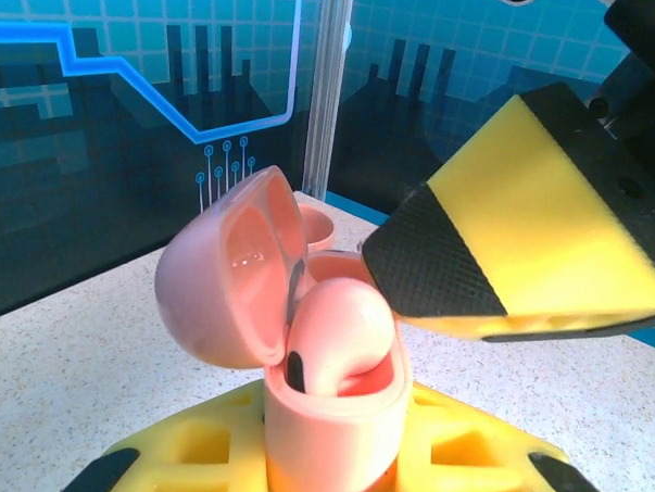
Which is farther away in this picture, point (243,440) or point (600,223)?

Point (600,223)

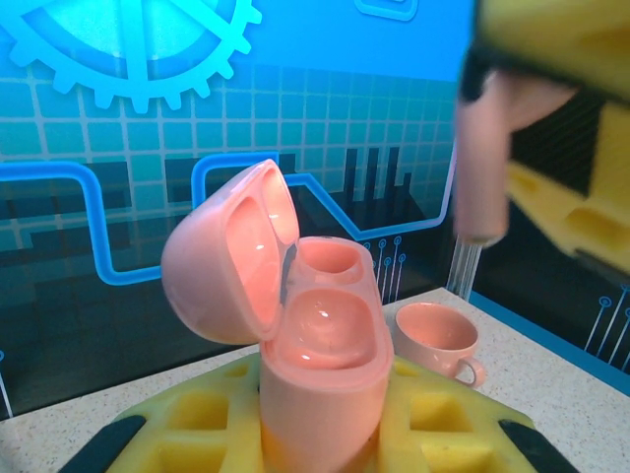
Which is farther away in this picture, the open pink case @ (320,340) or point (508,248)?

Point (508,248)

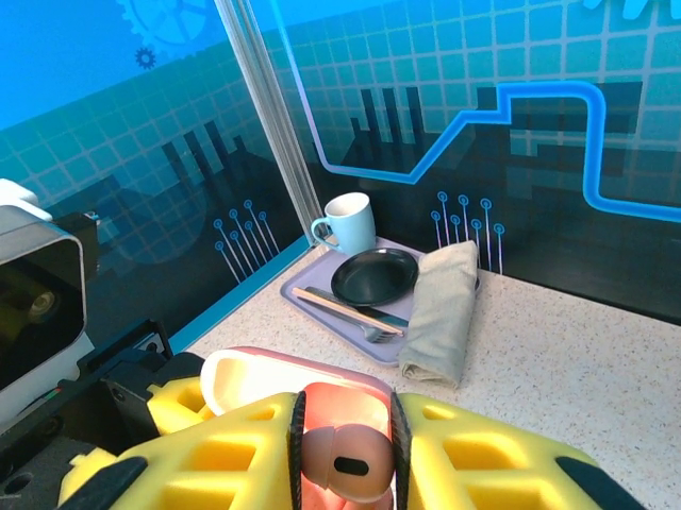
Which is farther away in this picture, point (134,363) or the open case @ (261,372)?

Point (134,363)

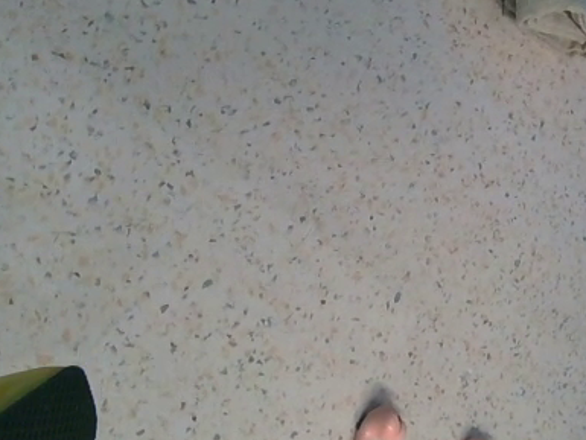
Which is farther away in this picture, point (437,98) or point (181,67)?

Point (437,98)

